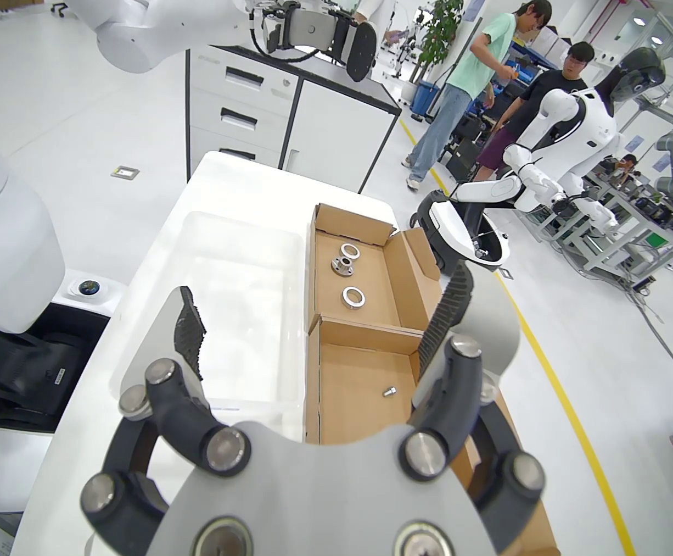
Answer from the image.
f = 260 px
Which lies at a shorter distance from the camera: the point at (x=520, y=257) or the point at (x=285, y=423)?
It looks like the point at (x=285, y=423) is nearer.
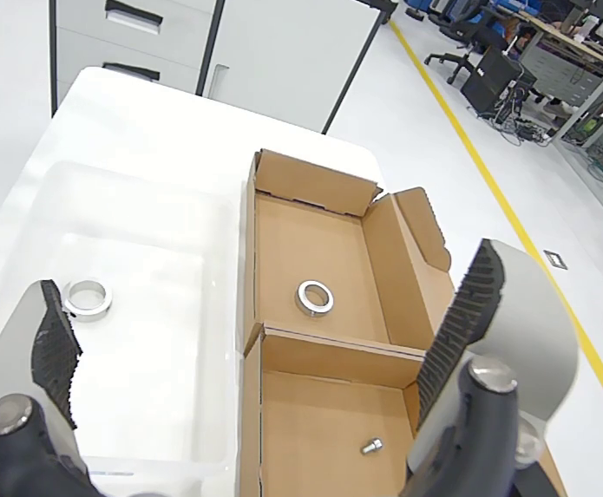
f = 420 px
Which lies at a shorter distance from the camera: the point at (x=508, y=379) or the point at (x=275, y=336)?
It looks like the point at (x=508, y=379) is nearer.
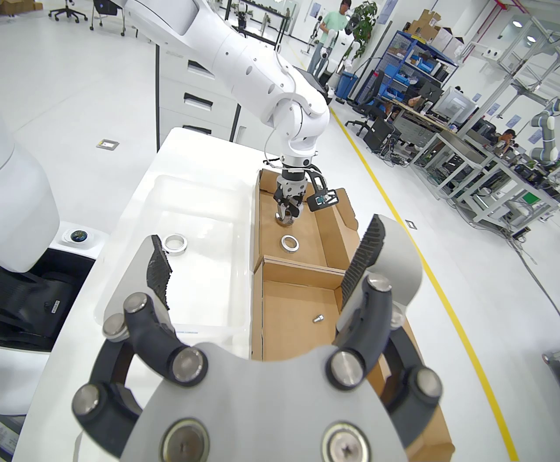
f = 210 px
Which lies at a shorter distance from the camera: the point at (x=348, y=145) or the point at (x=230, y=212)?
It looks like the point at (x=230, y=212) is nearer.
